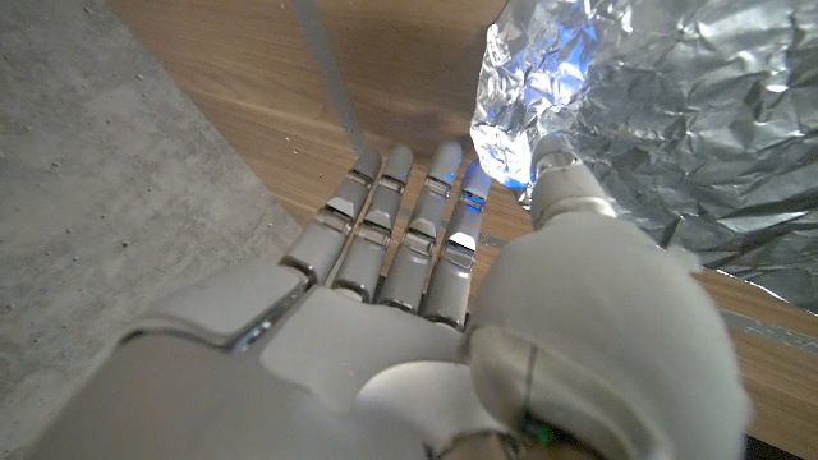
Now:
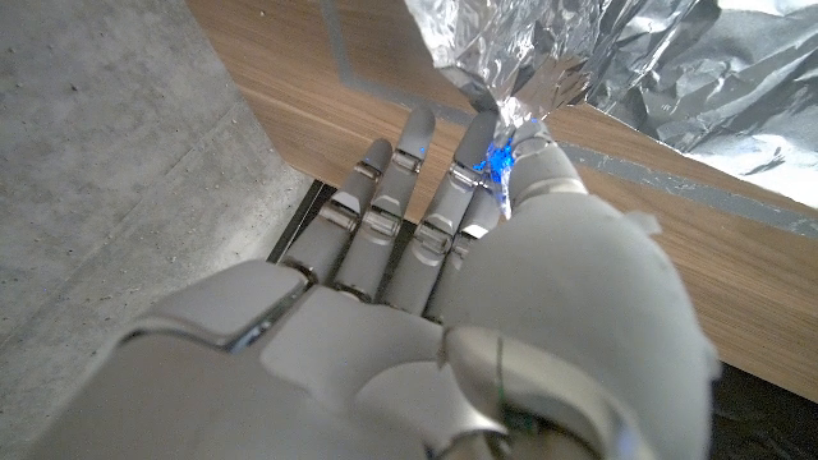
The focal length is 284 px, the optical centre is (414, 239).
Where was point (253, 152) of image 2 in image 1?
[288, 246]
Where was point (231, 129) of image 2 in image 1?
[268, 232]
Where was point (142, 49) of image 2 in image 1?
[184, 189]
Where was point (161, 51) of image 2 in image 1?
[202, 186]
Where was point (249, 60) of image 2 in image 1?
[283, 179]
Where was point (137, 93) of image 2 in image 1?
[180, 230]
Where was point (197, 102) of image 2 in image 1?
[235, 219]
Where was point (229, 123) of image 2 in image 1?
[265, 227]
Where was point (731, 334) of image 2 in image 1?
out of view
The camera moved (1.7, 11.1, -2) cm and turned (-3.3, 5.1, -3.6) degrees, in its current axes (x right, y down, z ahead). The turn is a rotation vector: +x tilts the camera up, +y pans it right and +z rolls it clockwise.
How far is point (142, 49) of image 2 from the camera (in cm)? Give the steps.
Match in image 1: (184, 189)
Lens distortion: small, but non-square pixels can throw off triangulation
Estimated depth ≈ 32.5 cm
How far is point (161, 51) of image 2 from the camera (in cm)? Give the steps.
Match in image 1: (202, 186)
Lens distortion: small, but non-square pixels can throw off triangulation
Estimated depth ≈ 34.1 cm
